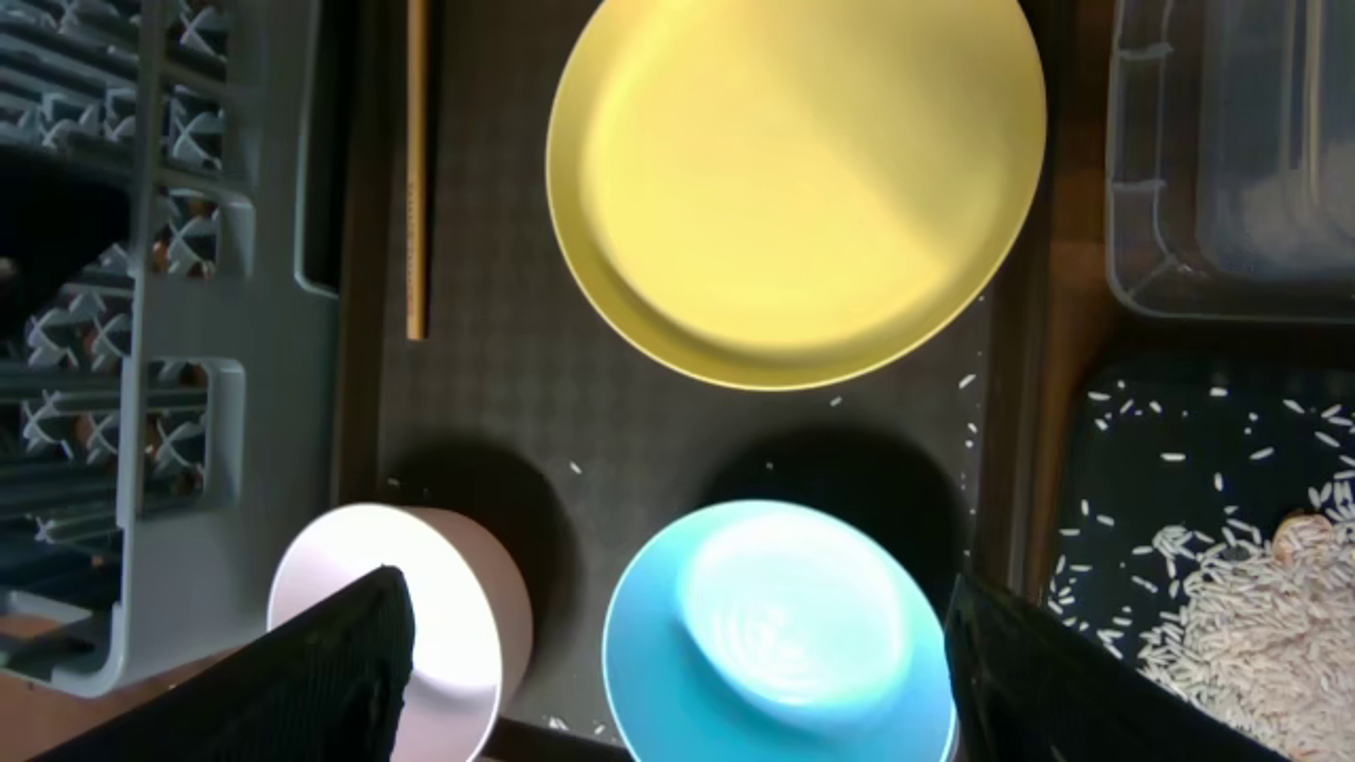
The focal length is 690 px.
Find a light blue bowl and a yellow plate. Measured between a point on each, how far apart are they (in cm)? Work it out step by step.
Light blue bowl: at (773, 646), depth: about 27.4 cm
Yellow plate: at (797, 138), depth: about 27.1 cm
Gap in the image plane: about 20.2 cm
Depth gap = 27.4 - 27.1 = 0.3 cm
Distance = sqrt(gap in the image plane^2 + depth gap^2) = sqrt(20.2^2 + 0.3^2) = 20.2 cm
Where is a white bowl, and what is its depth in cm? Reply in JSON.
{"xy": [350, 542], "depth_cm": 30.2}
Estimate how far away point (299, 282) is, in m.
0.312
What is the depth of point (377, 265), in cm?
33.1
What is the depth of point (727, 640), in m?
0.281
